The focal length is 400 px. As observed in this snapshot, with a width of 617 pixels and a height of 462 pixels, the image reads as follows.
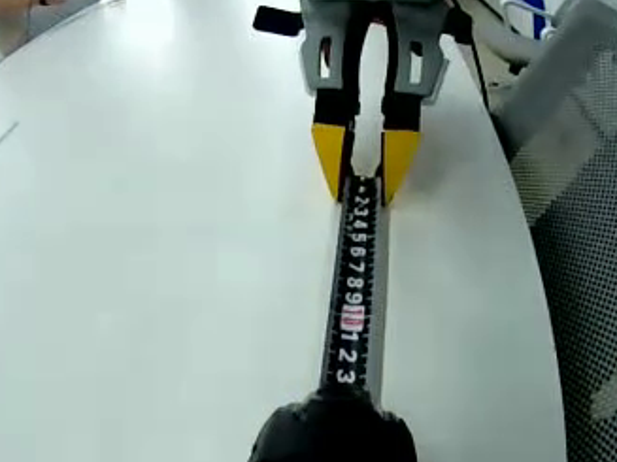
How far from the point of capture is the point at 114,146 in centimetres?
33.9

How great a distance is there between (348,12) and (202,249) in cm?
16.8

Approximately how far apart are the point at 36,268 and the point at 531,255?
332 millimetres

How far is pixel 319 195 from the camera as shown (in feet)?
0.87

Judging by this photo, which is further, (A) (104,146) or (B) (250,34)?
(B) (250,34)

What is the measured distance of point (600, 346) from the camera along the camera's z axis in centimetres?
17.6

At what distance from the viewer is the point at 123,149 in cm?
33.0

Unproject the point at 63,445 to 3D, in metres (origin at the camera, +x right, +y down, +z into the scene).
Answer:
(-0.127, 0.099, 0.153)

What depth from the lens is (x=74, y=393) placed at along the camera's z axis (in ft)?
0.57

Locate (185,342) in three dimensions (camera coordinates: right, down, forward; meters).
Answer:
(-0.063, 0.054, 0.192)

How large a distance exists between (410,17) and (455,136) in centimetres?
13.0

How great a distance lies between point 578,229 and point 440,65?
0.14 meters

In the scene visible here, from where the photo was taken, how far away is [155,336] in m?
0.20

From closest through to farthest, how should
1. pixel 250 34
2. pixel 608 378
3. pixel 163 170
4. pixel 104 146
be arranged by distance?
pixel 608 378
pixel 163 170
pixel 104 146
pixel 250 34

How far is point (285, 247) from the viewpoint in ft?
0.76

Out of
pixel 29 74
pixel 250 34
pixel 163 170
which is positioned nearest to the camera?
pixel 163 170

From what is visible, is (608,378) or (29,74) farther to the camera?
(29,74)

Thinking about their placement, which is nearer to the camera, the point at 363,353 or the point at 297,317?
the point at 363,353

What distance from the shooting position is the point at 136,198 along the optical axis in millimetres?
277

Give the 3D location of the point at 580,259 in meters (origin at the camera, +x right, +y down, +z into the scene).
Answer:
(0.175, 0.009, 0.218)

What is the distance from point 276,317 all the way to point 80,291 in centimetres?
12.9

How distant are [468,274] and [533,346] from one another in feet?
0.18

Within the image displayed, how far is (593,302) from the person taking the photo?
195 millimetres
